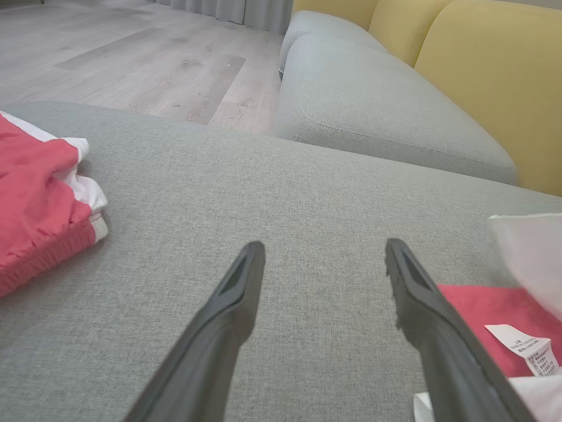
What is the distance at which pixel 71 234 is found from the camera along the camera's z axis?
198 mm

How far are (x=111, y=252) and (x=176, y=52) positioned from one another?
2155mm

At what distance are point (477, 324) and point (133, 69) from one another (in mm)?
1857

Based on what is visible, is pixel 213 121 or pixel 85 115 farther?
pixel 213 121

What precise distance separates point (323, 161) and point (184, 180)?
0.172 meters

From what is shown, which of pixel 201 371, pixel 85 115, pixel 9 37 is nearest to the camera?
pixel 201 371

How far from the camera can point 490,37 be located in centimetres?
93.8

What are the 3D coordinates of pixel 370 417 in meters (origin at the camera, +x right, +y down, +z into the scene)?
(0.049, 0.114, 0.161)

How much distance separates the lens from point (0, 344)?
0.170 metres

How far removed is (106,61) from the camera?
1668 millimetres

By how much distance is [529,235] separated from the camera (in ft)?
0.693

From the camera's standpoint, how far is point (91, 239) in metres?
0.212

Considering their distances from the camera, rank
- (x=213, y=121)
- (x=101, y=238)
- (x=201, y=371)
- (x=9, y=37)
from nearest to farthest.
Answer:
(x=201, y=371) → (x=101, y=238) → (x=213, y=121) → (x=9, y=37)

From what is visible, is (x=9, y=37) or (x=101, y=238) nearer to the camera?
(x=101, y=238)

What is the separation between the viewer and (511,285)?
24.9 centimetres

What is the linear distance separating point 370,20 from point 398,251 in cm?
292.9

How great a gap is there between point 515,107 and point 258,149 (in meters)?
0.786

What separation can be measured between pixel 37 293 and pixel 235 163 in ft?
0.667

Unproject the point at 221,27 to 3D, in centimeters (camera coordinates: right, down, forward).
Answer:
(-54.8, -170.7, 302.2)

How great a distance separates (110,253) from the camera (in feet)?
0.733

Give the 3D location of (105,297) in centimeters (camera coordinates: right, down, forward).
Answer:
(-10.4, 5.2, 19.7)

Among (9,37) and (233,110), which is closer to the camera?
(233,110)

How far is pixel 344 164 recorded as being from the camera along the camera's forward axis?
15.51 inches
